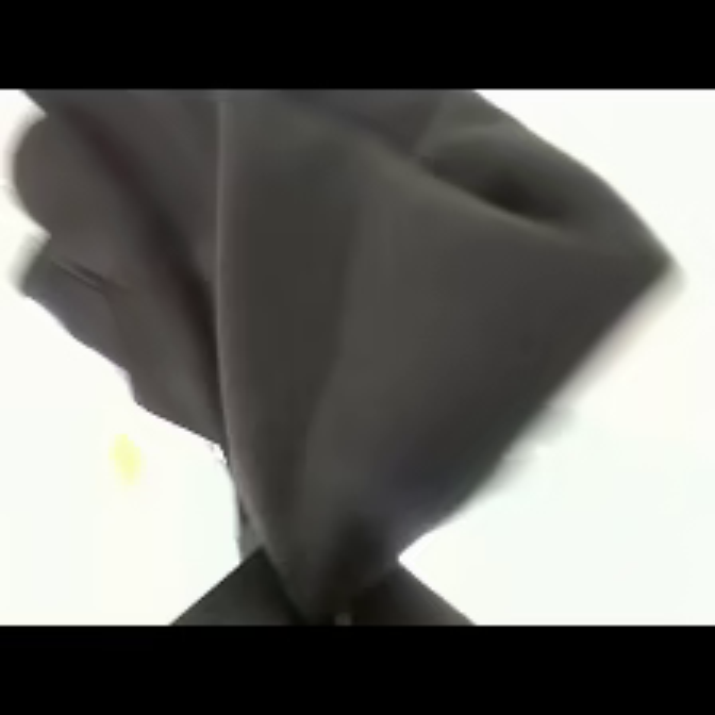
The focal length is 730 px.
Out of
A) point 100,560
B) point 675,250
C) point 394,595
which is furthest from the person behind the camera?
point 100,560

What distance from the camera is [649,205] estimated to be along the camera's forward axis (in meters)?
0.205

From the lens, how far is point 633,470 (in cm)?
22.7

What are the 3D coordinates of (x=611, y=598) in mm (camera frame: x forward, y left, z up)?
(243, -100, -67)

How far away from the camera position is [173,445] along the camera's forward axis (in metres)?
0.416

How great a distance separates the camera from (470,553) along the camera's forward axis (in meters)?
0.279

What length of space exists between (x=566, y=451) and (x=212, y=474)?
8.19 inches

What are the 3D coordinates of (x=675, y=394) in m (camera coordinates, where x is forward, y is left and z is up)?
(0.213, -0.106, 0.001)

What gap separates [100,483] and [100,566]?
66mm

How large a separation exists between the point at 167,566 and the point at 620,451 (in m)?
0.305

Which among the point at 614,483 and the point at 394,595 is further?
the point at 614,483

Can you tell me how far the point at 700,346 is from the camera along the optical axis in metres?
0.205

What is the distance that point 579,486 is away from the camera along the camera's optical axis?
0.790ft

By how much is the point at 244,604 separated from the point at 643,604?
15.7cm

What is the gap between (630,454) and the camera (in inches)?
8.92

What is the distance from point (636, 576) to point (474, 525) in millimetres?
59

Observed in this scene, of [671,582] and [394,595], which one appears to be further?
[671,582]

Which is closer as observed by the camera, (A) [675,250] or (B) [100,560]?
(A) [675,250]

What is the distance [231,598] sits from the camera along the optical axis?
0.463 ft

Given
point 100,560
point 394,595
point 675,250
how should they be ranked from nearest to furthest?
point 394,595 < point 675,250 < point 100,560

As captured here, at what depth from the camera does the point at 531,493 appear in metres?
0.254

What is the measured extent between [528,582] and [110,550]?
32.1 centimetres

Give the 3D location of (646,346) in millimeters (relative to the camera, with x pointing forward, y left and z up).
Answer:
(215, -99, 15)
